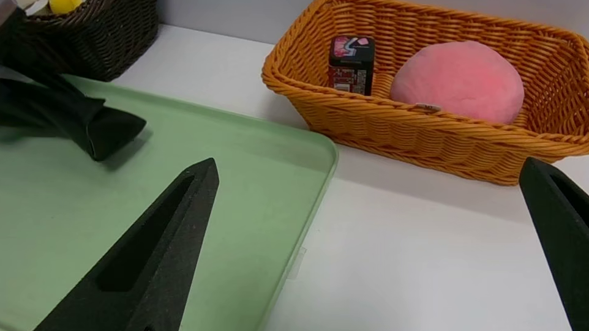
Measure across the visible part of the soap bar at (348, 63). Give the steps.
Actual size ~ 3.9 cm
Edges: (329, 62), (373, 66)
Size in the image = sqrt((373 - 329)**2 + (66 - 62)**2) = 44 px
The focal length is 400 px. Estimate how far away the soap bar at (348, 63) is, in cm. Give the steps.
Distance from the camera = focal length * actual size / size in the image = 400 * 3.9 / 44 = 35.5 cm
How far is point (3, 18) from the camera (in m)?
0.29
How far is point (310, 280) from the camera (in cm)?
31.5
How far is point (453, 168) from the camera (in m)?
0.38
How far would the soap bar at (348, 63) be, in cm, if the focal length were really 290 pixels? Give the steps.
Distance from the camera = focal length * actual size / size in the image = 290 * 3.9 / 44 = 25.7 cm
